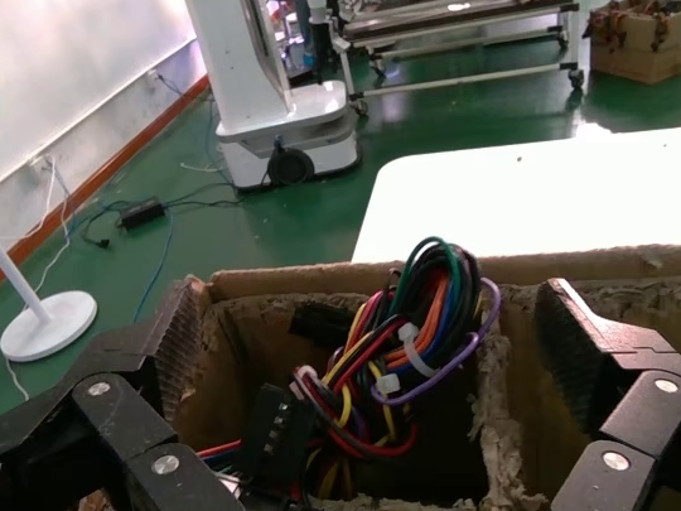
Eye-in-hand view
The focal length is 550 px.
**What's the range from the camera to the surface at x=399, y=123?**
Looks like 2.834 m.

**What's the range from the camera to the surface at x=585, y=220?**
Looks like 0.640 m.

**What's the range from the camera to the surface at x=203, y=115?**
Looks like 3.718 m.

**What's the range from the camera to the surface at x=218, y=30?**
Looks like 2.180 m.

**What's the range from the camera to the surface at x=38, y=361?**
Looks like 1.909 m.

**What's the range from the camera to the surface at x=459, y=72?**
Looks like 3.199 m.

